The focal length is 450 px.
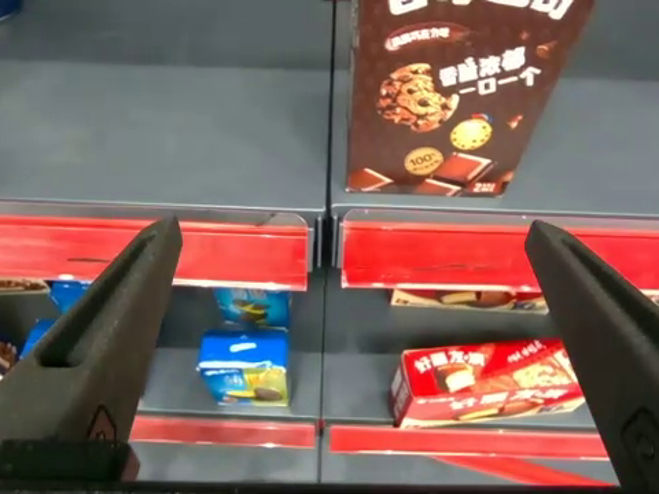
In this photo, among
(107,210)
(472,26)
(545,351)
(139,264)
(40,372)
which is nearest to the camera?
(40,372)

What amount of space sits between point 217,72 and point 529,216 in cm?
24.1

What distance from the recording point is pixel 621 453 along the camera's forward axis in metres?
0.086

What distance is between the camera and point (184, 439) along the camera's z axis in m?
0.578

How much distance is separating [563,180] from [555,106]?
74mm

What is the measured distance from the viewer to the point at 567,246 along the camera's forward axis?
11.1 centimetres

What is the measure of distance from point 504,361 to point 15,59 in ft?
1.819

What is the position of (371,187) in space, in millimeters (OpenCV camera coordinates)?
(25, -35, 263)

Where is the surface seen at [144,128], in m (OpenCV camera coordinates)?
(-0.121, -0.078, 0.293)

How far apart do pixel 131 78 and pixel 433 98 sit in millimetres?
231

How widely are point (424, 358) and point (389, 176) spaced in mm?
327

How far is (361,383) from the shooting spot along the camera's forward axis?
0.610 m

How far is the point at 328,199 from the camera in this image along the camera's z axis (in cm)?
26.8

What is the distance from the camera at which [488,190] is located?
260mm

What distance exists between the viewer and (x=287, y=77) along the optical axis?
33.2cm

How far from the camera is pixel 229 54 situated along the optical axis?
1.142 ft

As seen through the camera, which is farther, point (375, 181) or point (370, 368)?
point (370, 368)

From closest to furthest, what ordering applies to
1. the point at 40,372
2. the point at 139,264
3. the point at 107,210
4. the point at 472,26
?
the point at 40,372 < the point at 139,264 < the point at 472,26 < the point at 107,210

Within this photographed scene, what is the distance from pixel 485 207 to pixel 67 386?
23.5cm

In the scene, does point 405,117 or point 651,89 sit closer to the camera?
point 405,117

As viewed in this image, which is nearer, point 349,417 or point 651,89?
point 651,89

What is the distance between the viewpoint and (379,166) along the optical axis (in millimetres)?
250

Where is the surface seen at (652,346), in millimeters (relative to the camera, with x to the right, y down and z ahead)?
(61, 19, 84)
